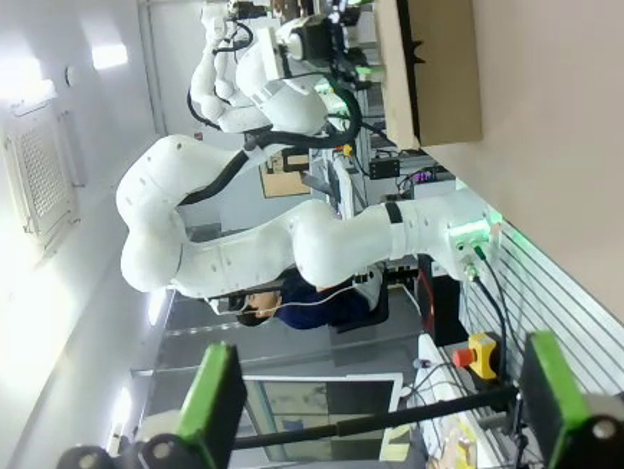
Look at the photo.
Is the spot at pixel (x=534, y=176) nearer the camera than the box at (x=436, y=45) is?
Answer:
yes
Which sits closer to the camera, the spot at pixel (x=617, y=373) or the spot at pixel (x=548, y=25), in this frame?
Answer:
the spot at pixel (x=548, y=25)
Compute the depth of the spot at pixel (x=377, y=137) in camera coordinates. Give it in meters.
Answer:
2.656 m
How far away from the viewer does the spot at pixel (x=505, y=298) sit in meters?
Answer:
0.938 m
How far does the camera sit from the spot at pixel (x=578, y=95) in meters?
Answer:
0.398 m
Along the viewing direction, how far away is the spot at pixel (x=575, y=271) in meters?
Answer:
0.450 m
distance from the spot at pixel (x=578, y=95) to the box at (x=436, y=45) in meters?
Answer:
0.258 m
